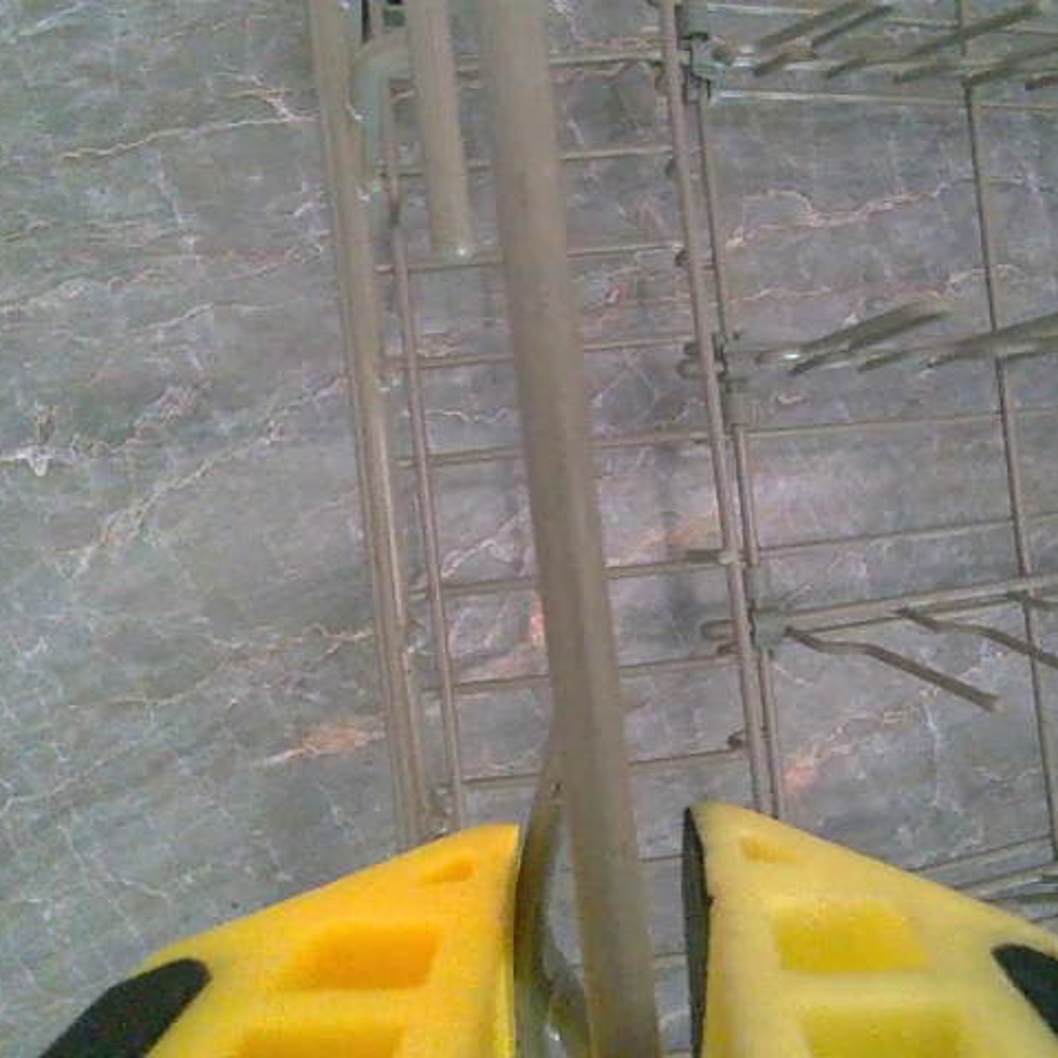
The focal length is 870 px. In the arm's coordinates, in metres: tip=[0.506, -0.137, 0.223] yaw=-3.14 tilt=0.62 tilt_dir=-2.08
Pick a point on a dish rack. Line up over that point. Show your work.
Dish rack: at (951, 307)
Spot straight below the gripper: (424, 688)
Error right in the picture ≈ 0.209 m
Error up in the picture ≈ 0.146 m
Picture right, in the arm's axes = (cos(yaw), sin(yaw)) = (cos(-3.14), sin(-3.14)) = (-1.000, -0.002)
Picture up, in the arm's axes = (-sin(yaw), cos(yaw)) = (0.002, -1.000)
Move = error right · picture right + error up · picture up = 0.209 · (-1.000, -0.002) + 0.146 · (0.002, -1.000) = (-0.209, -0.146) m
Goal = tip + move = (0.506, -0.137) + (-0.209, -0.146) = (0.297, -0.283) m
Length of the move = √((-0.209)² + (-0.146)²) = 0.255 m
Lined up to begin with (within 0.02 m)? 0.255 ≥ 0.02, so no
